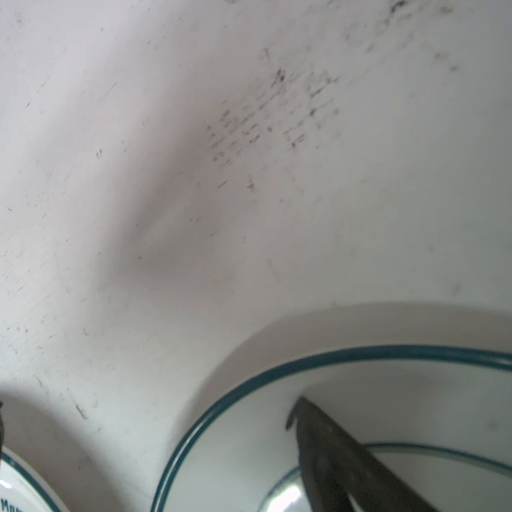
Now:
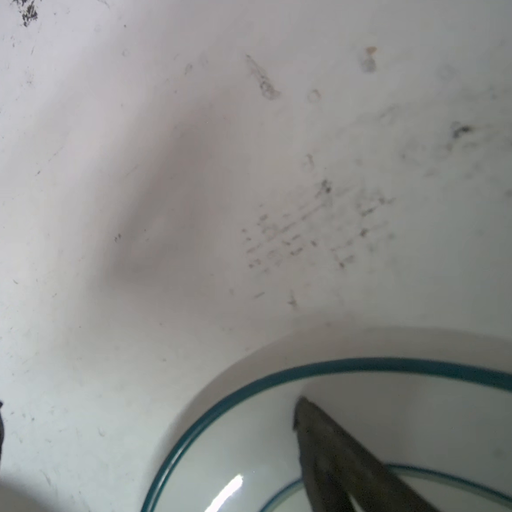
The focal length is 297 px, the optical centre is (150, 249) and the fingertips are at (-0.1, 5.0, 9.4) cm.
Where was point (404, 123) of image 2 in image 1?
[348, 6]
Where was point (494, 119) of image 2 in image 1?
out of view
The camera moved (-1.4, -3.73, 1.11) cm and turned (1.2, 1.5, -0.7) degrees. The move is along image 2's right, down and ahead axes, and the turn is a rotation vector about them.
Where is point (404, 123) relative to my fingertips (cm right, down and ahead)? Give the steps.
Same point in image 1: (348, 6)
Lens distortion: small
Without the rotation = (348, 6) rotated by (-1.2, -1.5, 0.7) degrees = (337, 22)
Parallax in y = 22 - 123 = -101 px
Pixels from centre = 22 - 249 = -227 px
Depth = (focal length × move down - pixels from centre × move ahead) / parallax = (297 × (-3.73) - (-227) × 1.11) / (-101) = (-1107.81 - (-251.97)) / (-101) = -855.84 / (-101) = 8.5 cm
Right of the camera ≈ 7.3 cm
Down from the camera ≈ -3.4 cm
Offset = (right, down, depth) - fingertips = (7.3, -3.4, 8.5) - (-0.1, 5.0, 9.4) = (7.4, -8.4, -0.9) cm
Between the fingers? no
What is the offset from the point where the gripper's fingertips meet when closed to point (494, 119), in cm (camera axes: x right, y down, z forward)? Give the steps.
Same point in image 1: out of view, so can't triangulate
Depth by eye ≈ 8.3 cm
Right of the camera ≈ 9.7 cm
Down from the camera ≈ -3.4 cm
Offset = (right, down, depth) - fingertips = (9.7, -3.4, 8.3) - (-0.1, 5.0, 9.4) = (9.8, -8.4, -1.1) cm
Between the fingers? no
